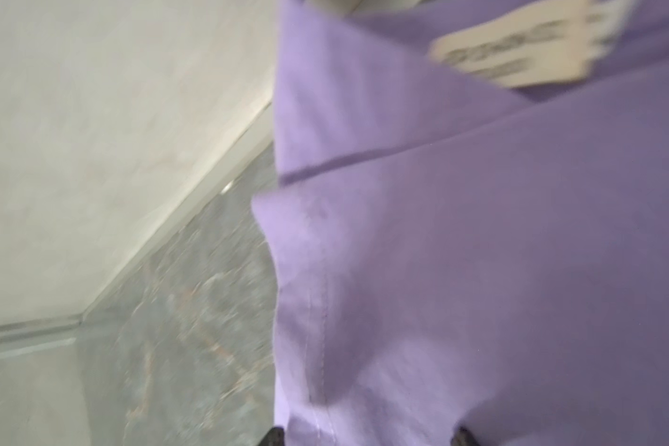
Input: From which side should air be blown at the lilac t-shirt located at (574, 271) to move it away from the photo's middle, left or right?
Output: left
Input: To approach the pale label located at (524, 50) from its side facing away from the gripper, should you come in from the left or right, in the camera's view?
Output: right
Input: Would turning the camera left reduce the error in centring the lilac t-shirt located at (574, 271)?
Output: no
